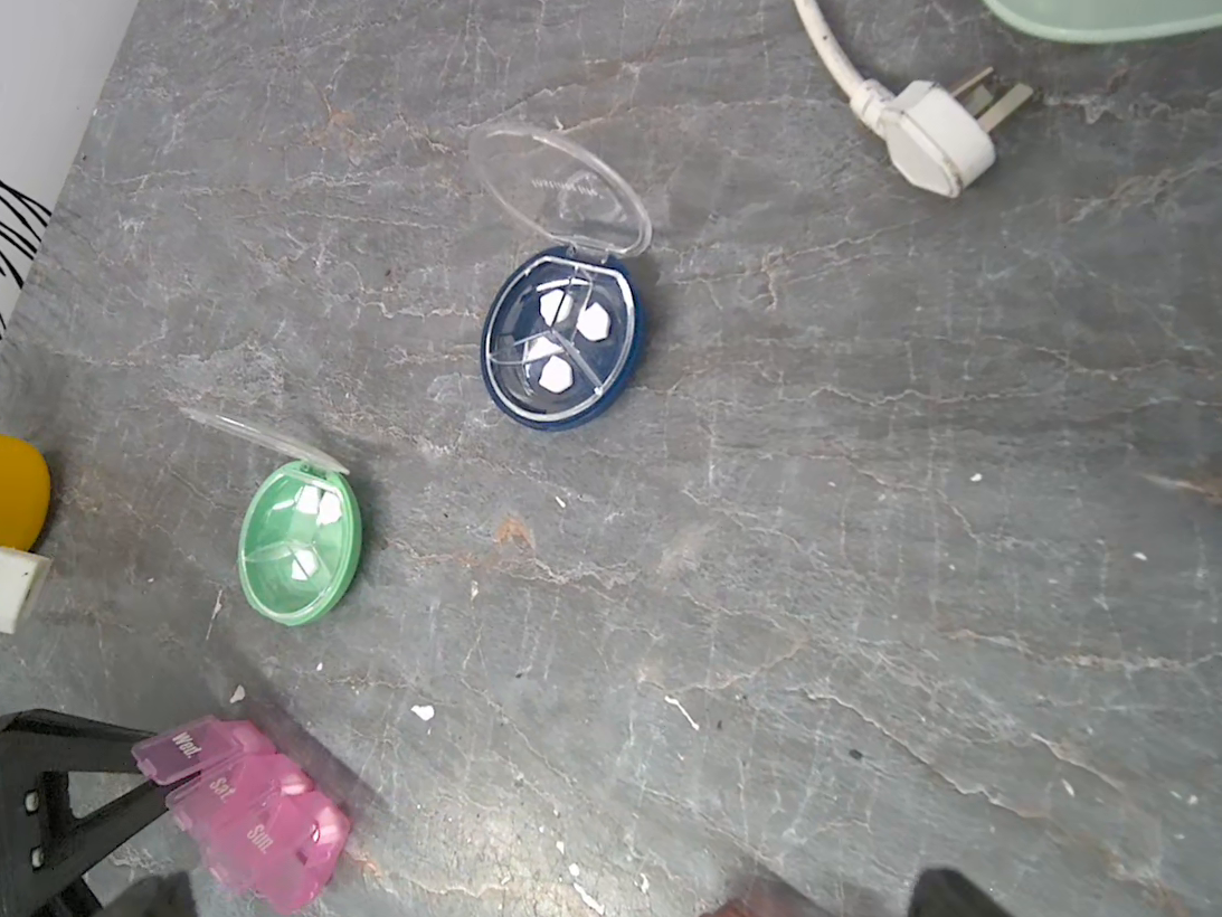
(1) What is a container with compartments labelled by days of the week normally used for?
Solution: It is normally used to sort pills so that the right ones are taken on each day.
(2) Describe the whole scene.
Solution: Several open plastic pill cases, in dark blue, green and pink, are on a grey marbled surface, with small white pieces inside the blue and green ones. A white plug on a cable lies near the top, and part of a pale green object shows in the top right corner. A black gripper finger is beside the pink case at the lower left, and a yellow object is partly visible at the left edge.
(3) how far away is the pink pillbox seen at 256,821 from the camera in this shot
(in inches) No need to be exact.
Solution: 13
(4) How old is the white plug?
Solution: The photo can't show how old the plug is.
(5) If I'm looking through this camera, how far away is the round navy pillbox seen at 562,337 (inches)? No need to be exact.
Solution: 12
